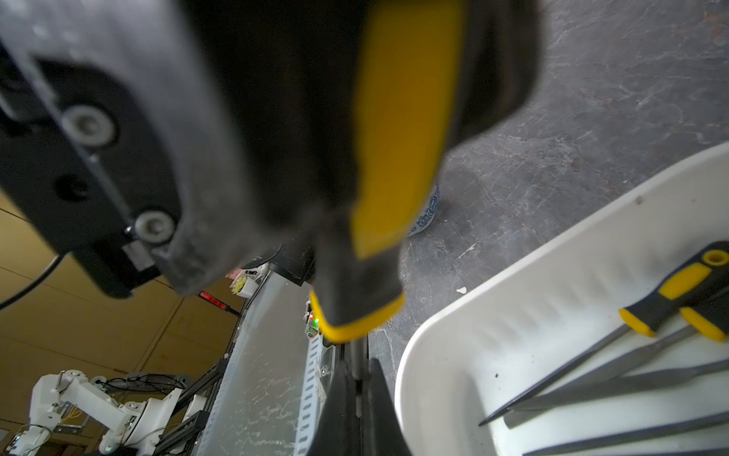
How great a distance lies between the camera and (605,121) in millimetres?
237

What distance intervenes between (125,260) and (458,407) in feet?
0.684

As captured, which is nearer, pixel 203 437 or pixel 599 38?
pixel 599 38

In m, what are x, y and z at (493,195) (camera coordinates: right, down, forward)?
(0.156, -0.034, 0.292)

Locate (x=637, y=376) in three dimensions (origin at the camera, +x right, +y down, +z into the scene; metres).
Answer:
(0.157, 0.078, 0.142)

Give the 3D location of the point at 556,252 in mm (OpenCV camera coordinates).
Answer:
(119, 14, 151)

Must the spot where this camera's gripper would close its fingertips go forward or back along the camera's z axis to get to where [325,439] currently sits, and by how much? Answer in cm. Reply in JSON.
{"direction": "back", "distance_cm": 3.5}

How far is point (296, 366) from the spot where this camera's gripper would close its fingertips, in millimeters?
366

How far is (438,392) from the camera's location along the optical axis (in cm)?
17.7

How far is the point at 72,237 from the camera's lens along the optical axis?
0.069 metres

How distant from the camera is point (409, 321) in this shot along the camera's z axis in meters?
0.289

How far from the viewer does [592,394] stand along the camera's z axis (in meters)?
0.152

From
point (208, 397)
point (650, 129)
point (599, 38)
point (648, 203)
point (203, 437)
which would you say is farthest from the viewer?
point (208, 397)

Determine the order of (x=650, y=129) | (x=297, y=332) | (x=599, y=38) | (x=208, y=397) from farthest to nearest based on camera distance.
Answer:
(x=208, y=397)
(x=297, y=332)
(x=599, y=38)
(x=650, y=129)

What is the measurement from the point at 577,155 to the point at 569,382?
189 mm

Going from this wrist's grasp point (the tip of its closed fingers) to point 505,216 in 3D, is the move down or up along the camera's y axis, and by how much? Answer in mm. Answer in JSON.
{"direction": "up", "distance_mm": 61}

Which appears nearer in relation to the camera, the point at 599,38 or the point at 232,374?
the point at 599,38

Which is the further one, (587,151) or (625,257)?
(587,151)

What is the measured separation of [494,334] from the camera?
0.188 meters

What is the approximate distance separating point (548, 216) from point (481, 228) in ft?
0.207

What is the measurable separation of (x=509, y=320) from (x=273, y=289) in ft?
2.035

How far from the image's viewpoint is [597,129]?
0.239 metres

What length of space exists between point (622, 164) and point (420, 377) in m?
0.228

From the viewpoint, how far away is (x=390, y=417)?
2.60 inches

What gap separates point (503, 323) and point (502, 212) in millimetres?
128

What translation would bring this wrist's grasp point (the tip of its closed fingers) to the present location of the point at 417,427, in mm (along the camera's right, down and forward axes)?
(37, 66, 64)

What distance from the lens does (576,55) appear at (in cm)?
30.7
